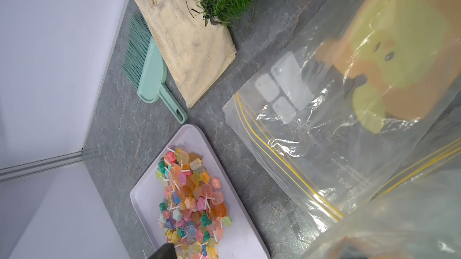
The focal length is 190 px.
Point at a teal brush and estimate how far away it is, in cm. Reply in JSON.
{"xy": [144, 66], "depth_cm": 34.9}
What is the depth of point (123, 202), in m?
0.575
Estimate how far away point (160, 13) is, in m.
0.295
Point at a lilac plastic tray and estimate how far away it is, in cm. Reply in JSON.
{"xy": [243, 255], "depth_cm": 33.4}
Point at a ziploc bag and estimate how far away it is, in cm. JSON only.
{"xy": [337, 108], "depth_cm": 20.1}
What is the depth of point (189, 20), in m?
0.270
